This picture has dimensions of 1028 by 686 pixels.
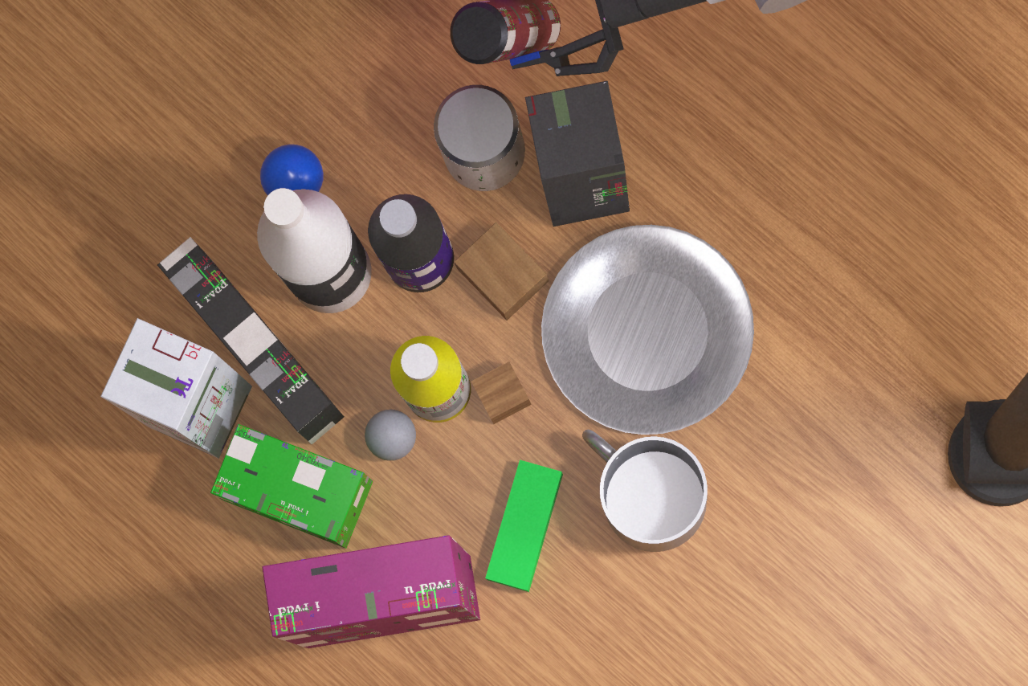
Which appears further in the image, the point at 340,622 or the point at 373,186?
the point at 373,186

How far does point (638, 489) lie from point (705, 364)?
5.00 inches

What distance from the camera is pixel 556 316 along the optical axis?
8.362 ft

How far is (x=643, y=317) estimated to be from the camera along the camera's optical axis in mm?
2555

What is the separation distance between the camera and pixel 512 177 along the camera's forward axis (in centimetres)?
257.3

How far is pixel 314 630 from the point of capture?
2318 millimetres

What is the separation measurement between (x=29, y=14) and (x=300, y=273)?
441 millimetres

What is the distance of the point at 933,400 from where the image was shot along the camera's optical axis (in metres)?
2.53

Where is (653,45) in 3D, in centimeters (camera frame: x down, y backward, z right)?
(-27.1, -259.5, 12.7)

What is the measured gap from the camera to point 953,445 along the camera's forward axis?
2.49 m

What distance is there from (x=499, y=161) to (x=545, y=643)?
1.398 feet

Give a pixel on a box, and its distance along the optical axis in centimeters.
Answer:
(250, 340), 247.9 centimeters

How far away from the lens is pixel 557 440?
254.7 centimetres

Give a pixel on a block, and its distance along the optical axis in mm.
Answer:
[501,271], 2534 mm

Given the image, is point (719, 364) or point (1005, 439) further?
point (719, 364)

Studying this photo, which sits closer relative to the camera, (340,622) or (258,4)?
(340,622)

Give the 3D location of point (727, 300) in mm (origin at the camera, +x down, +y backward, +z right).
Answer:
(-38, -2544, 190)

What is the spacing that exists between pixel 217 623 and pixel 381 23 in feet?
1.86

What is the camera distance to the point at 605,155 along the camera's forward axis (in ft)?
7.78
